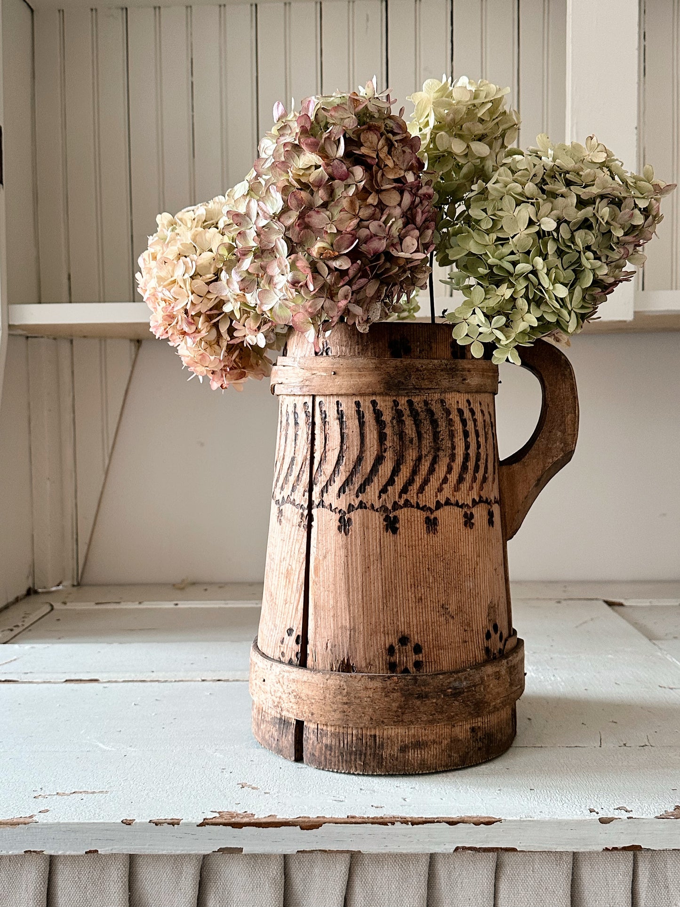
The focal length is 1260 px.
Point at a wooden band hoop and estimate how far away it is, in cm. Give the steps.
Pixel: (385, 694)
Edge pixels: (252, 694), (521, 691)
Size in the image = sqrt((521 - 252)^2 + (694 - 691)^2) = 269 px
Physical size ≈ 18.8 cm
Depth = focal length * physical size / size in the image = 1260 * 18.8 / 269 = 88.1 cm
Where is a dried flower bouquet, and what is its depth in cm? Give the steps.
Pixel: (387, 227)
Edge pixels: (140, 270), (670, 190)
Size in the image = sqrt((670 - 140)^2 + (270 - 190)^2) = 536 px
Physical size ≈ 36.1 cm
Depth = focal length * physical size / size in the image = 1260 * 36.1 / 536 = 84.9 cm
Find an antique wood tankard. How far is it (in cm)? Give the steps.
Pixel: (395, 551)
Edge pixels: (370, 773), (424, 326)
Size in the image = sqrt((424 - 370)^2 + (773 - 326)^2) = 450 px
Physical size ≈ 31.5 cm
Depth = focal length * physical size / size in the image = 1260 * 31.5 / 450 = 88.2 cm
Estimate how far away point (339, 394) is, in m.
0.882
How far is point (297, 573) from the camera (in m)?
0.902
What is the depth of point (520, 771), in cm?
89.4
